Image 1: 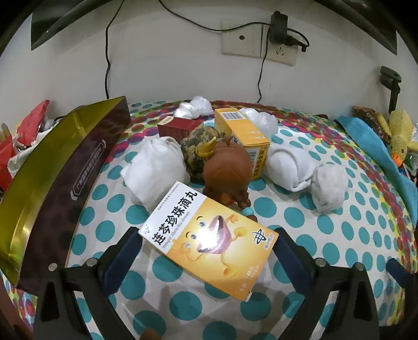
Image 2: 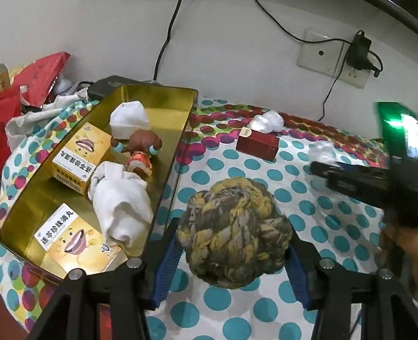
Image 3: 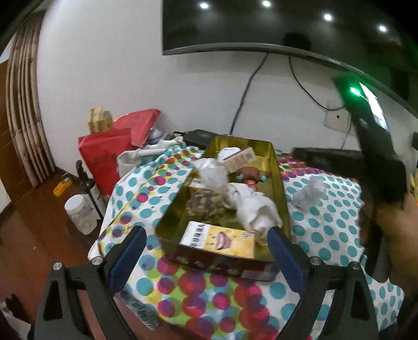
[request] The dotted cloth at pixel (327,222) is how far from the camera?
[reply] Around 22.9 centimetres.
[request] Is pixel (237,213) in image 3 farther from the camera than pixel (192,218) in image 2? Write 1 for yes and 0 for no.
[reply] 1
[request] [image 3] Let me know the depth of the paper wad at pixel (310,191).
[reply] Around 23.3 centimetres.
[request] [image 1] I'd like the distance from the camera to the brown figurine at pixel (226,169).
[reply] Around 11.8 centimetres.
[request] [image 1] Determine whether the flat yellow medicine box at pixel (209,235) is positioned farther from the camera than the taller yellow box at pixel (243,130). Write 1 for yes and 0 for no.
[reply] 0
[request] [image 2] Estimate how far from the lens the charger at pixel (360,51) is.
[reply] Around 26.9 centimetres.
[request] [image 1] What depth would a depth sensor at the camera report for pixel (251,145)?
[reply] Around 14.0 centimetres.
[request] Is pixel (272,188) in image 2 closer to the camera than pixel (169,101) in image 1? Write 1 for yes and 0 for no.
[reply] 1
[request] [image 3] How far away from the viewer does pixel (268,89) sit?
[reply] Around 40.3 centimetres.
